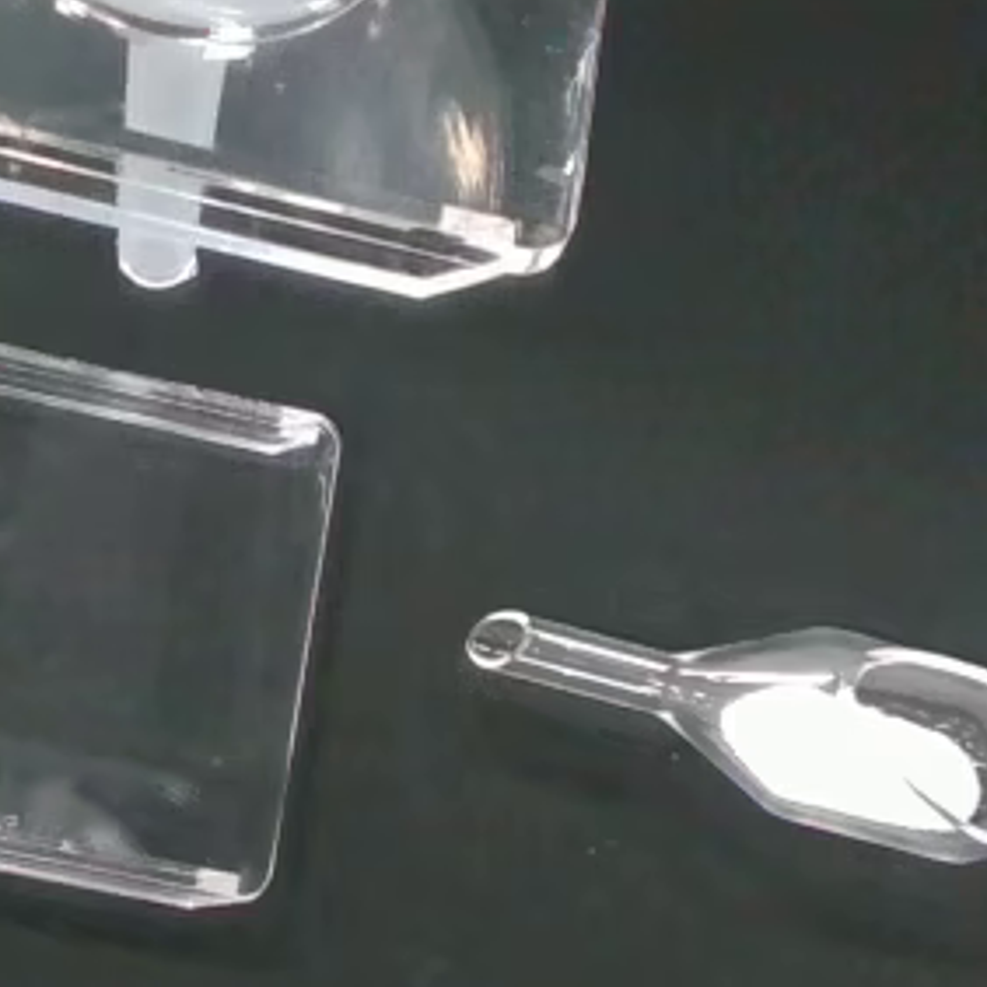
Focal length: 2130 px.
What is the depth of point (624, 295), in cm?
42.4
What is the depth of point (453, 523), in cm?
39.9
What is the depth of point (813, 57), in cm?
45.4
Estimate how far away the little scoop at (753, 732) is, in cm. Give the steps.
True size ≈ 2.8 cm
Edge pixels: (739, 786), (781, 634)
Size in pixels = √((781 - 739)² + (786 - 634)²) = 158 px
Distance from the camera = focal length × true size / size in pixels = 2130 × 2.8 / 158 = 37.7 cm
